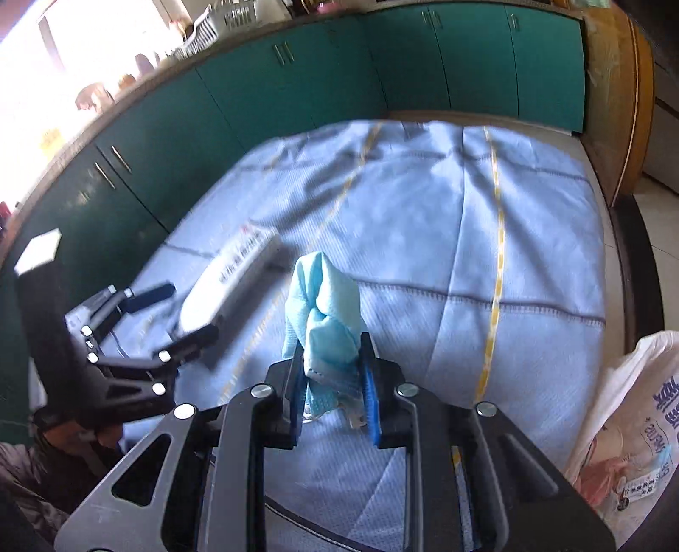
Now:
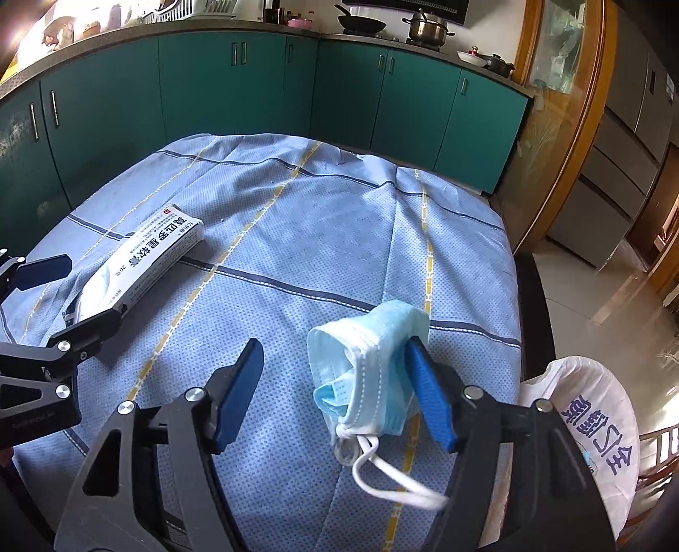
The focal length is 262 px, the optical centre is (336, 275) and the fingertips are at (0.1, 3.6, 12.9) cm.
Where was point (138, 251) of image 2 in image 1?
[225, 269]
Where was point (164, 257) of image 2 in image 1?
[248, 270]
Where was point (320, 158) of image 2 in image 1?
[384, 139]
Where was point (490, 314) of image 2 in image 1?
[570, 286]
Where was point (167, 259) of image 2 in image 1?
[252, 270]
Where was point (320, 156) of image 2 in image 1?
[384, 137]
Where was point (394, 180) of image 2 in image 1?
[460, 145]
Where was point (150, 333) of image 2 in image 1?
[242, 337]
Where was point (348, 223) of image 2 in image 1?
[417, 203]
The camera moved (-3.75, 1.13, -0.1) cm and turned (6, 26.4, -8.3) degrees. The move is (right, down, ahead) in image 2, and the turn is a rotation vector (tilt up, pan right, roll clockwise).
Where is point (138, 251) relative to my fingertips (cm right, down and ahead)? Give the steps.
In image 1: (225, 269)
Lens distortion: too large to triangulate
Depth ≈ 15.0 cm
Right of the camera ≈ -14.4 cm
Down from the camera ≈ -1.7 cm
From the fingertips = (right, down, depth) - fingertips = (-14.4, -1.7, 15.0) - (0.1, 3.6, 12.9) = (-14.5, -5.3, 2.1) cm
Between the fingers? no
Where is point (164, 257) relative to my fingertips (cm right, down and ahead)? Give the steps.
In image 1: (248, 270)
Lens distortion: too large to triangulate
Depth ≈ 15.9 cm
Right of the camera ≈ -12.4 cm
Down from the camera ≈ -1.3 cm
From the fingertips = (right, down, depth) - fingertips = (-12.4, -1.3, 15.9) - (0.1, 3.6, 12.9) = (-12.5, -4.9, 3.0) cm
Between the fingers? no
